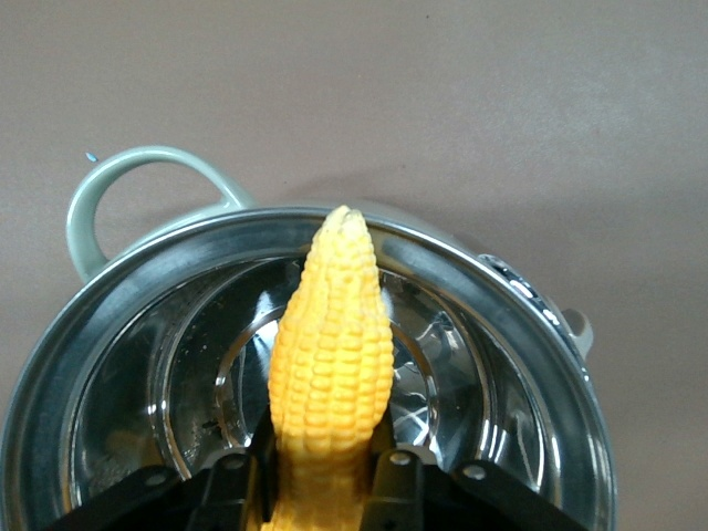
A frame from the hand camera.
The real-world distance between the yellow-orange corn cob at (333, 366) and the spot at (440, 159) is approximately 17 centimetres.
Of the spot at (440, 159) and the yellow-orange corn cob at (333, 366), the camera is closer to the yellow-orange corn cob at (333, 366).
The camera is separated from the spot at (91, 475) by 19 centimetres.
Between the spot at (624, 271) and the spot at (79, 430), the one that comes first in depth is the spot at (79, 430).
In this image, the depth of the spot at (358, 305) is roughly 15 centimetres.
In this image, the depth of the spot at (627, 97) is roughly 26 centimetres.
